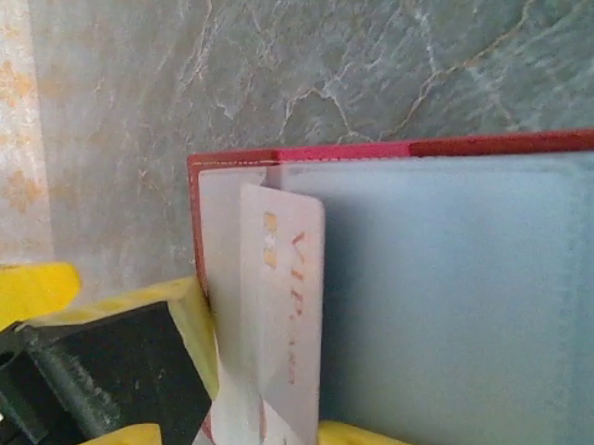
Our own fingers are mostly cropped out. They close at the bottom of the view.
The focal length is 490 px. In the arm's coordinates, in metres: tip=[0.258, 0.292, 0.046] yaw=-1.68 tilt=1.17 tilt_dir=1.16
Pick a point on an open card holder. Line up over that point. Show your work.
Open card holder: pixel (453, 340)
Where the gripper would land: (293, 429)
Error right in the picture: about 0.025 m
Error up in the picture: about 0.025 m
Picture right, in the arm's axes = (cos(yaw), sin(yaw)) = (cos(-1.68), sin(-1.68)) = (-0.109, -0.994)
Picture up, in the arm's axes = (-sin(yaw), cos(yaw)) = (0.994, -0.109)
Move = error right * picture right + error up * picture up = 0.025 * (-0.109, -0.994) + 0.025 * (0.994, -0.109) = (0.022, -0.028) m
New position = tip + move = (0.258, 0.292) + (0.022, -0.028) = (0.280, 0.264) m
Distance to move = sqrt(0.022^2 + (-0.028)^2) = 0.036 m
Lined up already (within 0.02 m)? 0.036 >= 0.02, so no
